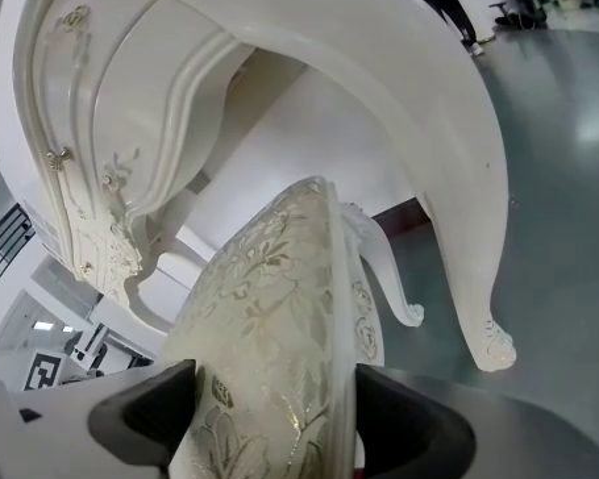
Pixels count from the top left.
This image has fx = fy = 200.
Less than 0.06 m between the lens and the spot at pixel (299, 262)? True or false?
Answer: False.
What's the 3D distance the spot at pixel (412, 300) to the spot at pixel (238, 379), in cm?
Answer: 51.7 cm.
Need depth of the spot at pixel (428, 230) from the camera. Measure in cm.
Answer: 56.2 cm.
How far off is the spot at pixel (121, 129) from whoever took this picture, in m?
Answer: 0.106 m.
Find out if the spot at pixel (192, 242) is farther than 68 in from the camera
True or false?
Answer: False.
